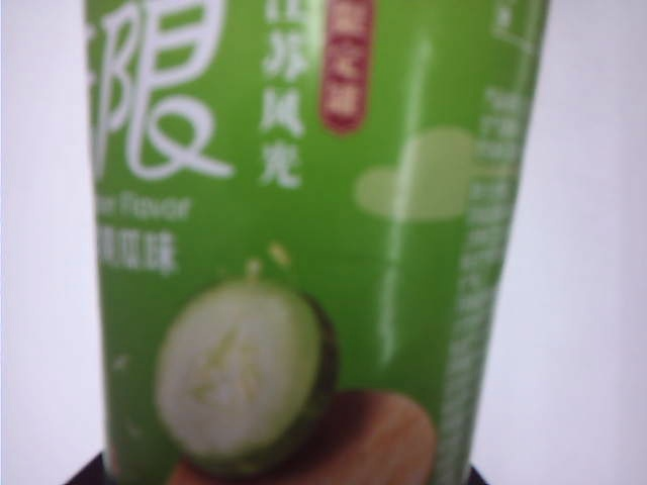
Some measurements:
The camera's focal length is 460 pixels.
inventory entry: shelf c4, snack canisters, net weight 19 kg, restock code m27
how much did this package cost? i can't tell the price from this photo.
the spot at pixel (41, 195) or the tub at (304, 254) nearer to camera tub at (304, 254)
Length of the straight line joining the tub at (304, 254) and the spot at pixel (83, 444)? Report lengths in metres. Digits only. 0.284
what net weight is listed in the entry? 19 kg
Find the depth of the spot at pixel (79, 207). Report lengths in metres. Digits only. 0.279
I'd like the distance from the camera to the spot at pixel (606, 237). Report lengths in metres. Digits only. 0.257
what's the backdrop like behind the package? plain and whitish
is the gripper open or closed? i can't tell for sure, since only small dark bits show at the bottom edge on either side of the package.
